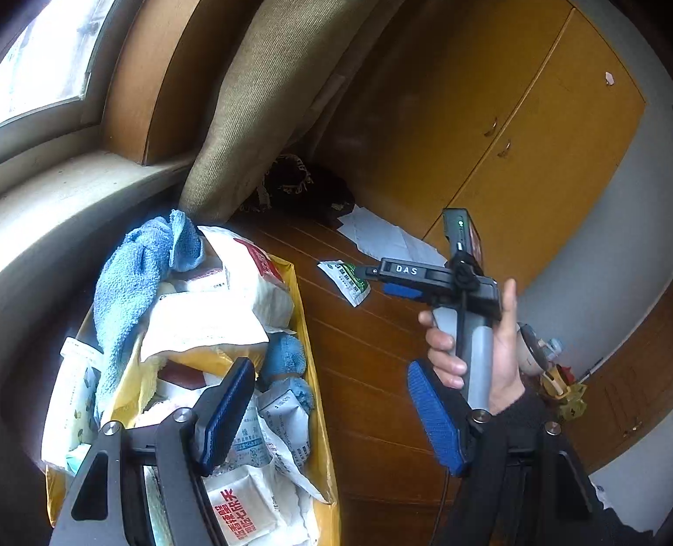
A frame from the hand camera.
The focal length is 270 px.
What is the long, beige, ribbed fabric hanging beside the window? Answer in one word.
Curtain
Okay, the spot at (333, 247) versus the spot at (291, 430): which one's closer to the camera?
The spot at (291, 430).
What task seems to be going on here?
Someone seems to be using hand-held grippers to sort or pick up items around a filled container.
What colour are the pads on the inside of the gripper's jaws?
The pads on the gripper's jaws are blue.
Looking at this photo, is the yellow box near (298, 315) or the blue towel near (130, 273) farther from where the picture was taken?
The yellow box.
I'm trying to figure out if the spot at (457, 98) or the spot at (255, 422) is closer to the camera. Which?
The spot at (255, 422).
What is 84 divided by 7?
It's 12
